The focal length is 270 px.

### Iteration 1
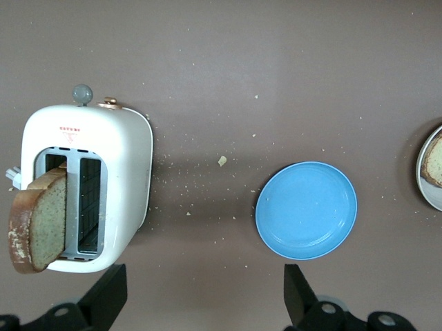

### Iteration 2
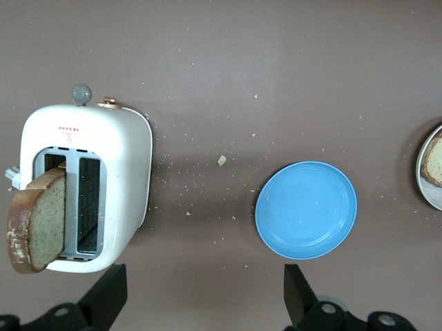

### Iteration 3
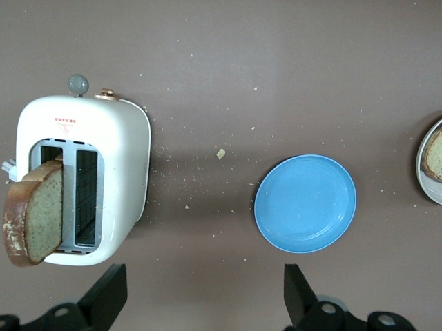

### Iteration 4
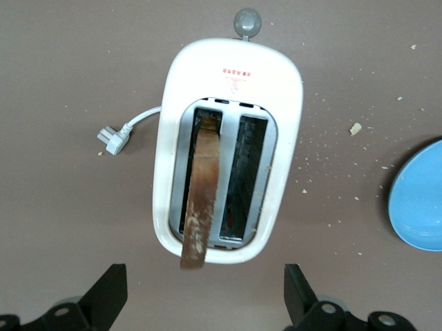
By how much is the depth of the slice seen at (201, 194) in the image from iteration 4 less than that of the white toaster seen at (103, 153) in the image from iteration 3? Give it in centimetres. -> 14 cm
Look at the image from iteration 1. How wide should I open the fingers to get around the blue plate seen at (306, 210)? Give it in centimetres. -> 20 cm
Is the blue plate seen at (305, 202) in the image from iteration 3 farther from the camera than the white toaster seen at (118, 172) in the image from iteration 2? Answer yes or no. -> yes
